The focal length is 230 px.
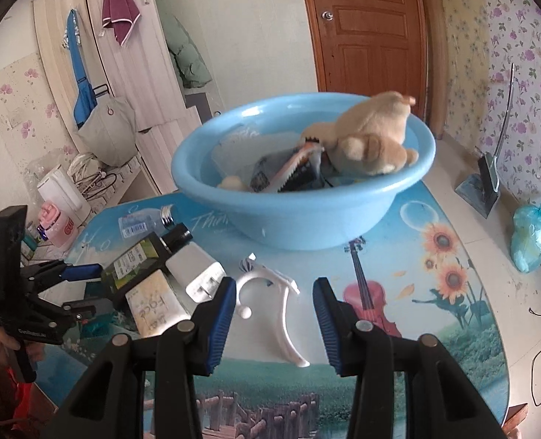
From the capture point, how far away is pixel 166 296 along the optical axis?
171 millimetres

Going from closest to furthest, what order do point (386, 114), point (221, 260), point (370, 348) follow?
point (370, 348)
point (386, 114)
point (221, 260)

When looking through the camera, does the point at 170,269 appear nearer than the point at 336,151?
No

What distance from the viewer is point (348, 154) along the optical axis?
114 millimetres

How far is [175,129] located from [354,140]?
1.020 m

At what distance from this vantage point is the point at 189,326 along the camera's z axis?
0.074m

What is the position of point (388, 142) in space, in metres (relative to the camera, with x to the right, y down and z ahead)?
(0.064, -0.043, 0.107)

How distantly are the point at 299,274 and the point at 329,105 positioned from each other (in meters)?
0.226

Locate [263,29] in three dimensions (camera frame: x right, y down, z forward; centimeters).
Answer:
(-5.1, -120.2, 106.6)

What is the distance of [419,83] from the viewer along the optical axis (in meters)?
1.212

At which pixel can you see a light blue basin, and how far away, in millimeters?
(300, 210), 116 millimeters

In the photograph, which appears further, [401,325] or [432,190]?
[432,190]

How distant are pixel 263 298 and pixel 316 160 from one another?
0.384 feet

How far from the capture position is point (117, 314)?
0.186 m

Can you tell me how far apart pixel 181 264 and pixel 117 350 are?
13.5 centimetres

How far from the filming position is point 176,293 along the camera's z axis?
196 mm

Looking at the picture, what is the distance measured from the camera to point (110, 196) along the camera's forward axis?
0.723m

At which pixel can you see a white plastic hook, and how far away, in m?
(281,325), 0.158 m

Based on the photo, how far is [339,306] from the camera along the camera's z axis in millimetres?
88

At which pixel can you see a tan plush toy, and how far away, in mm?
[374, 137], 109 mm
